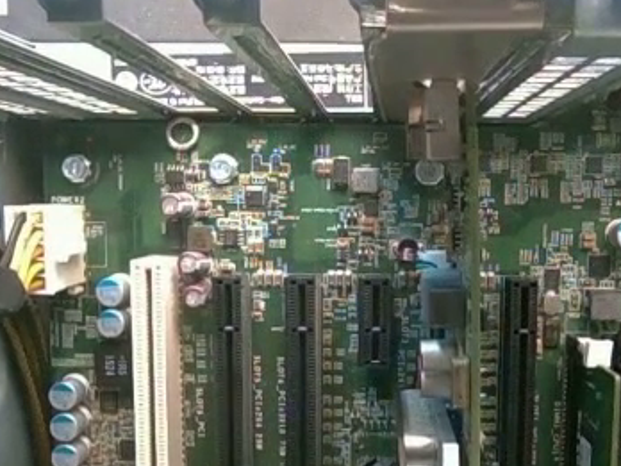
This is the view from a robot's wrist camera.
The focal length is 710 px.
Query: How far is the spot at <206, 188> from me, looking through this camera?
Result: 20.6 centimetres
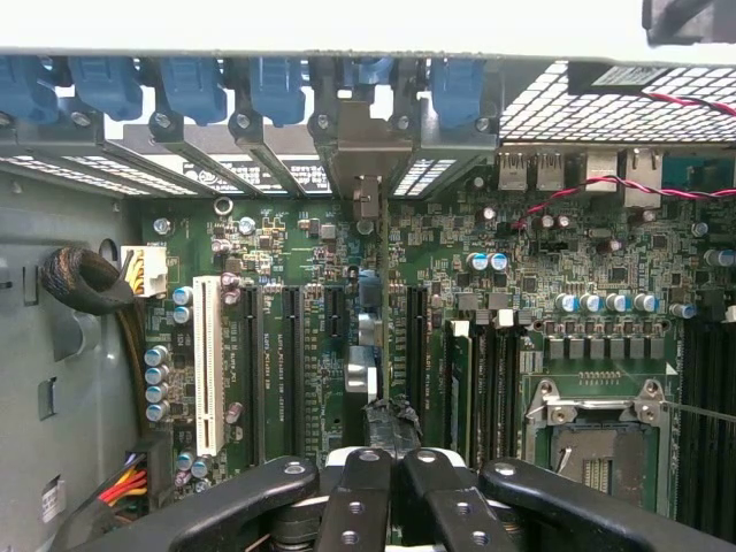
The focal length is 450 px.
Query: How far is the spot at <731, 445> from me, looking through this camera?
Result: 23.4 centimetres
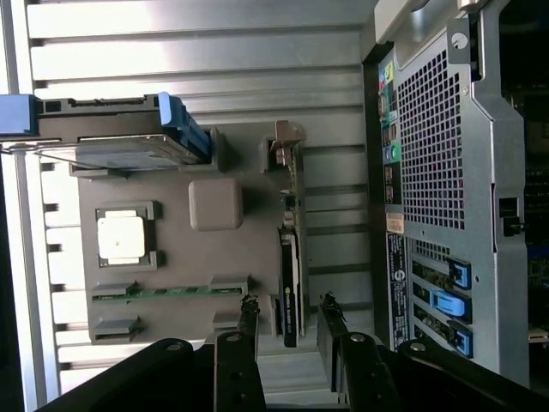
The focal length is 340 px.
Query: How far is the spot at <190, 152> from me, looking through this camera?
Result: 23.7 centimetres
